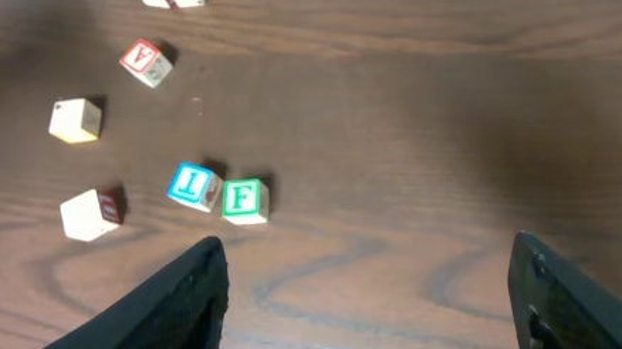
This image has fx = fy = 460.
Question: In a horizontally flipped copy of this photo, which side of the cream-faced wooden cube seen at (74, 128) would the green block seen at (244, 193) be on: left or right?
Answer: Left

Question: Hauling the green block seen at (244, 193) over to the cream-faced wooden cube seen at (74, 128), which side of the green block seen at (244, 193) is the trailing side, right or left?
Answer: Right

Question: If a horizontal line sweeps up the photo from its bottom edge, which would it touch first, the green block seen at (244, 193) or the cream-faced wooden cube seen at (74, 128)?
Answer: The green block

